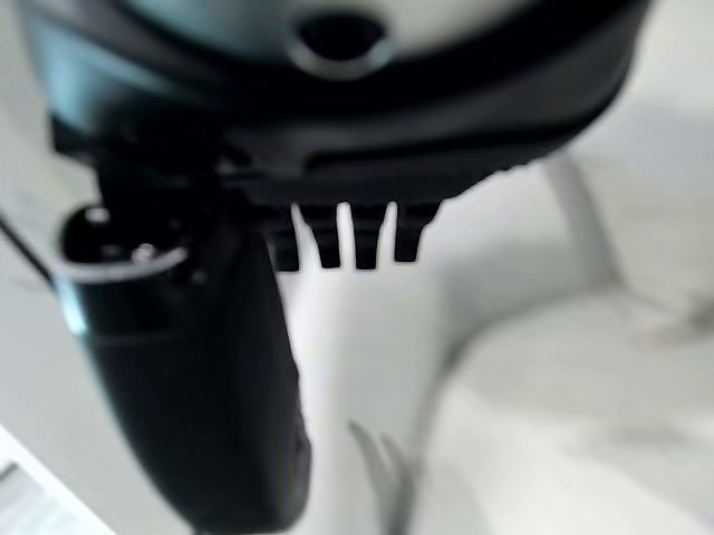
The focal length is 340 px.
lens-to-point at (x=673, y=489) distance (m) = 0.212
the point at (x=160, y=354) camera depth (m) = 0.067
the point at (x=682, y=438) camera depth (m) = 0.232
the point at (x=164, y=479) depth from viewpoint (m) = 0.082
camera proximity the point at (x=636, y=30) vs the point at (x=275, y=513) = point at (x=636, y=30)
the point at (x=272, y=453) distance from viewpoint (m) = 0.087
